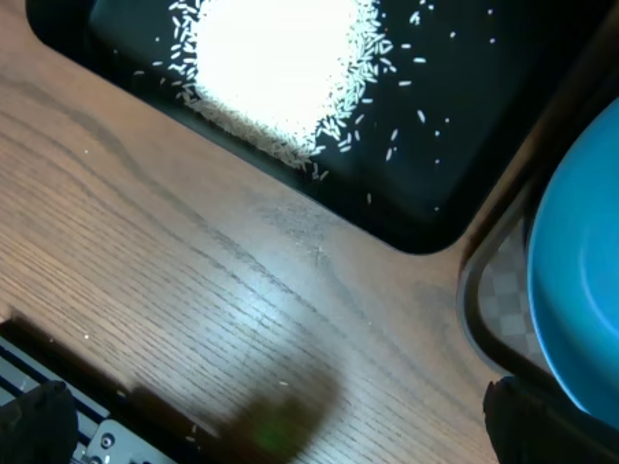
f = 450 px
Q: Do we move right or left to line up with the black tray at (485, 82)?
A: Should be right.
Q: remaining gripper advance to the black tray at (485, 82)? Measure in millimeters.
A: 187 mm along the approach axis.
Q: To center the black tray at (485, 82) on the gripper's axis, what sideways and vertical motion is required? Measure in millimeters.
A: Shift 114 mm right and 47 mm up.
